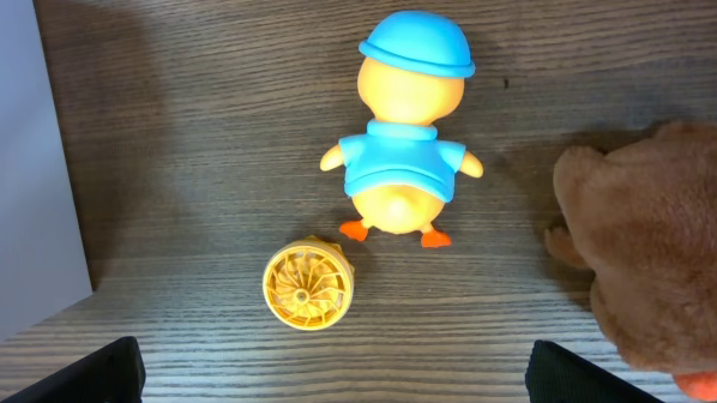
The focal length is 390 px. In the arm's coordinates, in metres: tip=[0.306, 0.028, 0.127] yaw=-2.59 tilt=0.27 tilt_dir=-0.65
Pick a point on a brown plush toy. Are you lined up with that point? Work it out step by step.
Brown plush toy: at (642, 193)
Going straight down, the gripper lands at: (362, 234)
Offset right in the picture ≈ 0.111 m
Offset up in the picture ≈ 0.034 m
Picture right, in the arm's axes = (cos(yaw), sin(yaw)) = (cos(-2.59), sin(-2.59)) = (-0.852, -0.524)
Picture up, in the arm's axes = (-sin(yaw), cos(yaw)) = (0.524, -0.852)
Move = offset right * picture right + offset up * picture up = 0.111 * (-0.852, -0.524) + 0.034 * (0.524, -0.852) = (-0.077, -0.087) m
New position = tip + move = (0.306, 0.028) + (-0.077, -0.087) = (0.229, -0.059) m
Length of the move = sqrt((-0.077)^2 + (-0.087)^2) = 0.116 m
Lined up (within 0.02 m)? 0.116 >= 0.02, so no
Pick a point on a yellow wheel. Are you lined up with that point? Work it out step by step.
Yellow wheel: at (308, 280)
Going straight down, the gripper lands at: (362, 234)
Offset right in the picture ≈ -0.029 m
Offset up in the picture ≈ -0.022 m
Picture right, in the arm's axes = (cos(yaw), sin(yaw)) = (cos(-2.59), sin(-2.59)) = (-0.852, -0.524)
Picture up, in the arm's axes = (-sin(yaw), cos(yaw)) = (0.524, -0.852)
Move = offset right * picture right + offset up * picture up = -0.029 * (-0.852, -0.524) + (-0.022) * (0.524, -0.852) = (0.013, 0.034) m
New position = tip + move = (0.306, 0.028) + (0.013, 0.034) = (0.319, 0.062) m
Length of the move = sqrt(0.013^2 + 0.034^2) = 0.036 m
Lined up (within 0.02 m)? 0.036 >= 0.02, so no
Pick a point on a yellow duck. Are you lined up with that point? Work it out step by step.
Yellow duck: at (404, 163)
Going straight down, the gripper lands at: (362, 234)
Offset right in the picture ≈ 0.020 m
Offset up in the picture ≈ 0.043 m
Picture right, in the arm's axes = (cos(yaw), sin(yaw)) = (cos(-2.59), sin(-2.59)) = (-0.852, -0.524)
Picture up, in the arm's axes = (-sin(yaw), cos(yaw)) = (0.524, -0.852)
Move = offset right * picture right + offset up * picture up = 0.020 * (-0.852, -0.524) + 0.043 * (0.524, -0.852) = (0.005, -0.047) m
New position = tip + move = (0.306, 0.028) + (0.005, -0.047) = (0.311, -0.019) m
Length of the move = sqrt(0.005^2 + (-0.047)^2) = 0.047 m
Lined up (within 0.02 m)? 0.047 >= 0.02, so no
